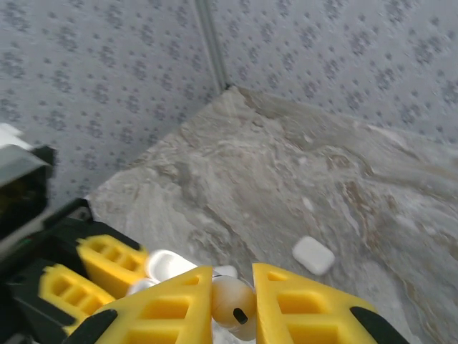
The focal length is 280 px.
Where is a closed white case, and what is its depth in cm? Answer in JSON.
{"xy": [313, 255], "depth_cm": 42.0}
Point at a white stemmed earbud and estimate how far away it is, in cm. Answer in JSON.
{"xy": [232, 302], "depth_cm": 8.1}
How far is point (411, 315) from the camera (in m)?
0.355
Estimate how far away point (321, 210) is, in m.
0.492
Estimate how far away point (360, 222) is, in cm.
45.9
